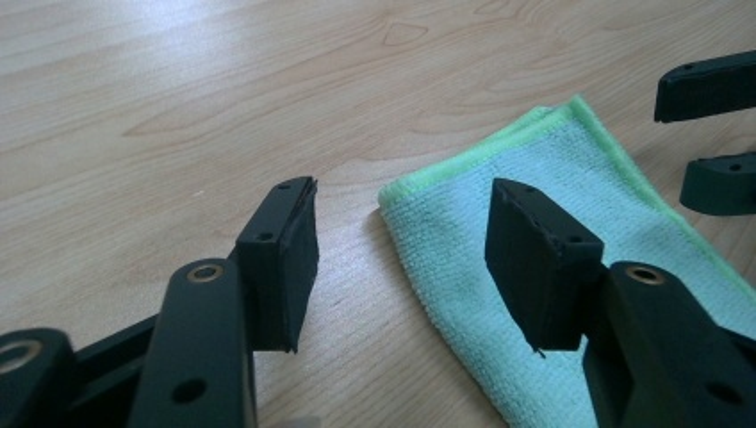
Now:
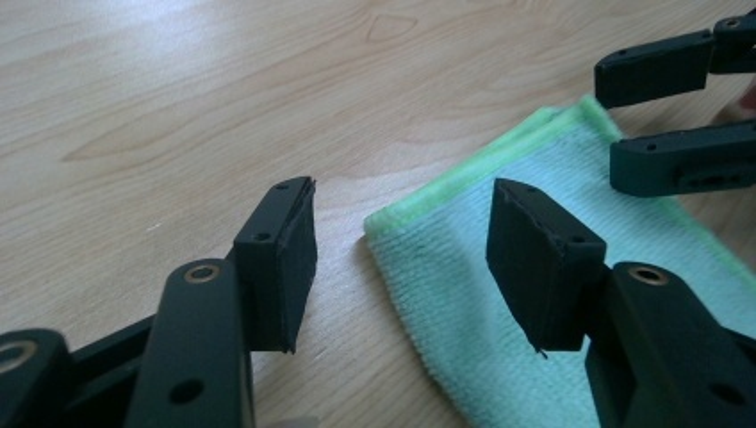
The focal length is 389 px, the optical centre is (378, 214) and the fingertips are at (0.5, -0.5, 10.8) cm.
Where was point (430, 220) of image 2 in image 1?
[436, 191]
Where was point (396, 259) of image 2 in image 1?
[406, 223]
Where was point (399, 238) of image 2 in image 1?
[409, 205]
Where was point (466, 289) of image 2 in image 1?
[465, 251]
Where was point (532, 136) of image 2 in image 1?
[527, 130]
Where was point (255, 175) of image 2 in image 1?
[285, 154]
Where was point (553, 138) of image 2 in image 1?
[545, 132]
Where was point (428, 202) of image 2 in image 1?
[434, 176]
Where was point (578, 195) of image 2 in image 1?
[566, 182]
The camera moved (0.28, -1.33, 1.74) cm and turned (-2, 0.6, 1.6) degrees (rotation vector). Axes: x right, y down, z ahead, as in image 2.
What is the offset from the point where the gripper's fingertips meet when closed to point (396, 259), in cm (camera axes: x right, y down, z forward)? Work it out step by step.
Same point in image 1: (406, 223)
Lens distortion: small
Corrected for the turn = (406, 223) rotated by (2, -0.6, -1.6) degrees = (402, 209)
Parallax in y = 209 - 259 = -50 px
Pixels from centre = 209 - 214 = -5 px
Depth = (focal length · move down - pixels from centre · move ahead) / parallax = (389 · (-1.33) - (-5) · 1.74) / (-50) = (-517.37 - (-8.7)) / (-50) = -508.67 / (-50) = 10.2 cm
Right of the camera = (x - centre x) · depth / focal length = (396 - 378) · 10.2 / 389 = 0.5 cm
Down from the camera = (y - centre y) · depth / focal length = (259 - 214) · 10.2 / 389 = 1.2 cm
Offset = (right, down, depth) - fingertips = (0.5, 1.2, 10.2) - (0.5, -0.5, 10.8) = (0.0, 1.7, -0.6) cm
Between the fingers? maybe
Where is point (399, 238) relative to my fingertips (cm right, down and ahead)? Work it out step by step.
Same point in image 1: (409, 205)
Lens distortion: small
Corrected for the turn = (409, 205) rotated by (2, -0.6, -1.6) degrees = (404, 191)
Parallax in y = 191 - 238 = -47 px
Pixels from centre = 191 - 214 = -23 px
Depth = (focal length · move down - pixels from centre · move ahead) / parallax = (389 · (-1.33) - (-23) · 1.74) / (-47) = (-517.37 - (-40.02)) / (-47) = -477.35 / (-47) = 10.2 cm
Right of the camera = (x - centre x) · depth / focal length = (399 - 378) · 10.2 / 389 = 0.6 cm
Down from the camera = (y - centre y) · depth / focal length = (238 - 214) · 10.2 / 389 = 0.6 cm
Offset = (right, down, depth) - fingertips = (0.6, 0.6, 10.2) - (0.5, -0.5, 10.8) = (0.1, 1.1, -0.6) cm
Between the fingers? yes
